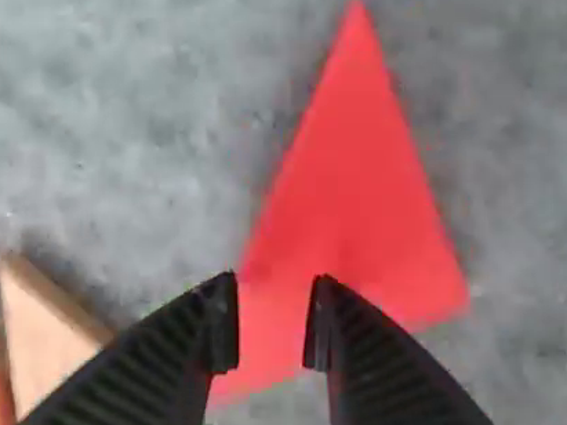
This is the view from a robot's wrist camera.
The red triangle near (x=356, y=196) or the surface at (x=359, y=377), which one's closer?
the surface at (x=359, y=377)
